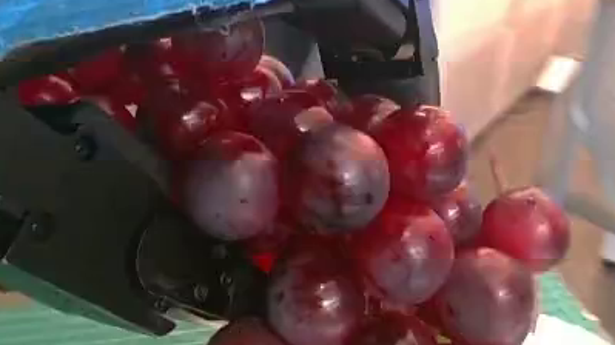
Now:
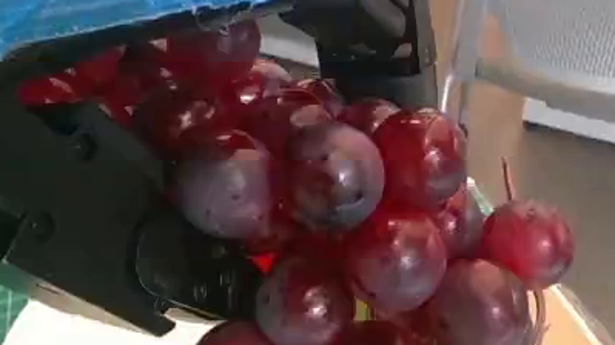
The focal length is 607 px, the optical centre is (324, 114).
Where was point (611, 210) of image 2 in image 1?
out of view
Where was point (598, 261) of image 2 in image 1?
out of view
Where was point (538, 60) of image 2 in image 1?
out of view
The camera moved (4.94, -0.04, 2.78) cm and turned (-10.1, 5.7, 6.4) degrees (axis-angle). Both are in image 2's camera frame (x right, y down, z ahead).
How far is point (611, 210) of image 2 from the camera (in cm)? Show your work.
In image 1: out of view, so can't triangulate
Depth ≈ 149.8 cm
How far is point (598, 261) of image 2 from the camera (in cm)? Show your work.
In image 1: out of view, so can't triangulate
Depth ≈ 135.9 cm
